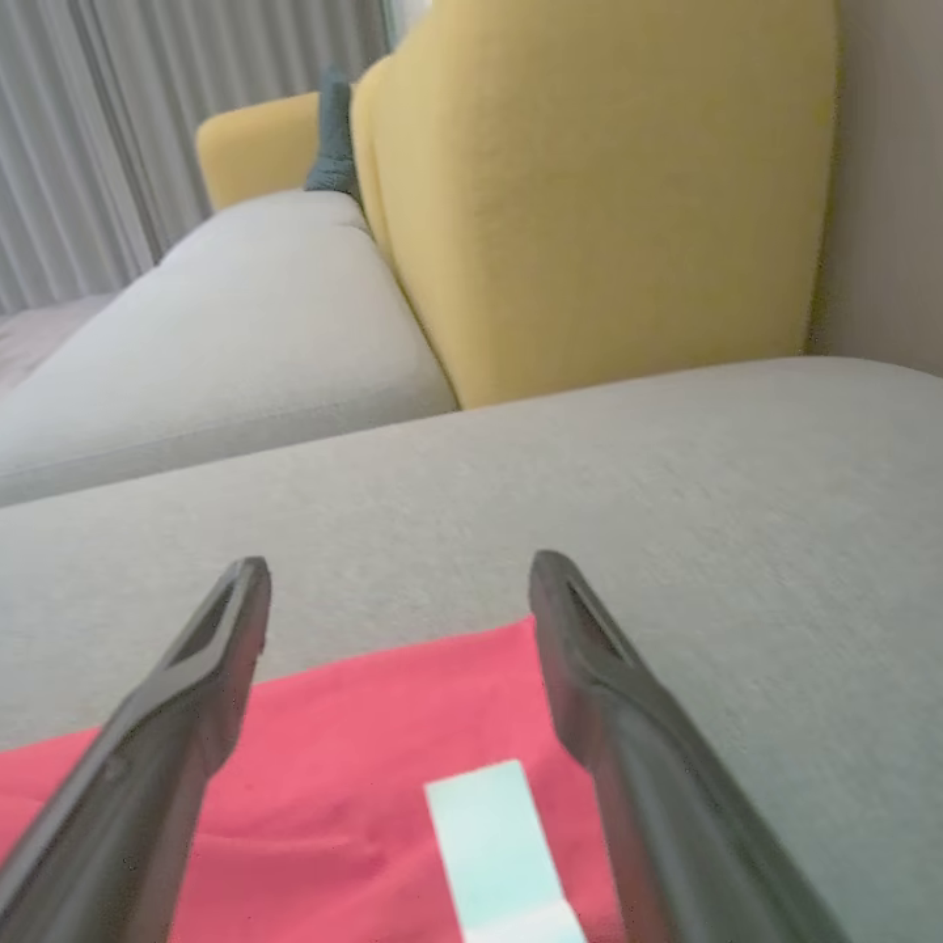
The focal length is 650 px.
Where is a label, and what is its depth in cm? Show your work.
Location: (497, 837)
Endpoints: (448, 881), (549, 850)
Span in the image = sqrt((549 - 448)^2 + (881 - 850)^2) = 106 px
Physical span ≈ 2.6 cm
Distance = focal length * physical span / span in the image = 650 * 2.6 / 106 = 15.9 cm
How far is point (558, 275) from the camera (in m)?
0.522
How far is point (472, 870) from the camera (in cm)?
15.6
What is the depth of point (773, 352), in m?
0.572
